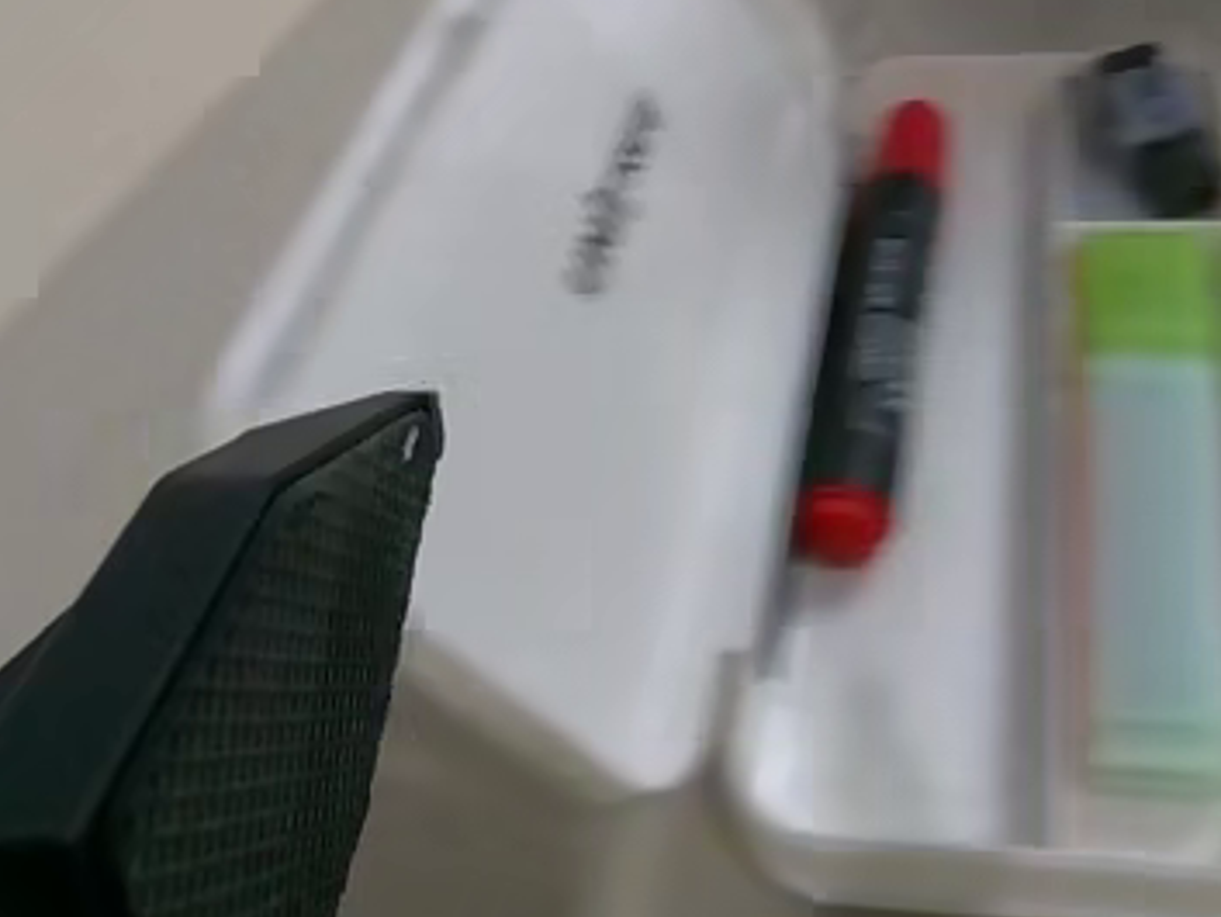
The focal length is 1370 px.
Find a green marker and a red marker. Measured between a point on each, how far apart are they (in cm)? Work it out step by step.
Green marker: at (1160, 482), depth ≈ 22.3 cm
Red marker: at (873, 337), depth ≈ 25.2 cm
Difference across the image ≈ 5.2 cm
Depth difference = 25.2 − 22.3 = 2.9 cm
Distance = √(difference across the image² + depth difference²) = √(5.2² + 2.9²) = 6.0 cm
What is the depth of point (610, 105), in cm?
24.1
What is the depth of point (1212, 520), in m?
0.217
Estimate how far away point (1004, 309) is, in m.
0.264
